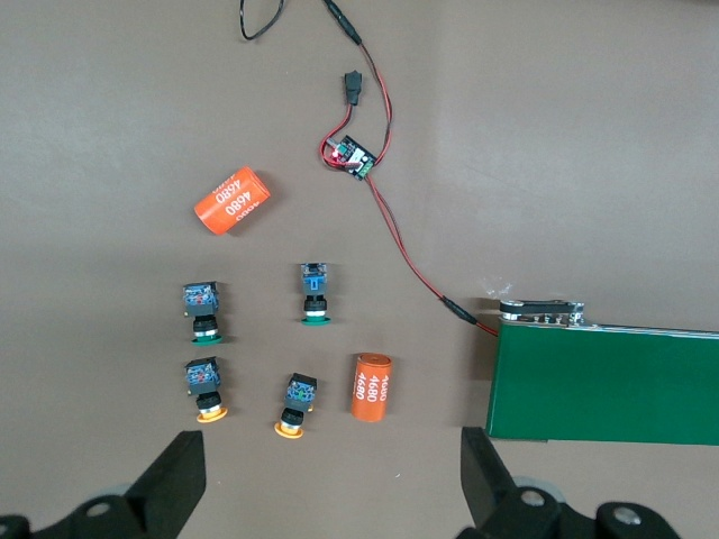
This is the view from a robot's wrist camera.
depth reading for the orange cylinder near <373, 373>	22 inches.
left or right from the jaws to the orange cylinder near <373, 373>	Right.
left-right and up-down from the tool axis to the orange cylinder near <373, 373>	Right by 1 inch and down by 4 inches.
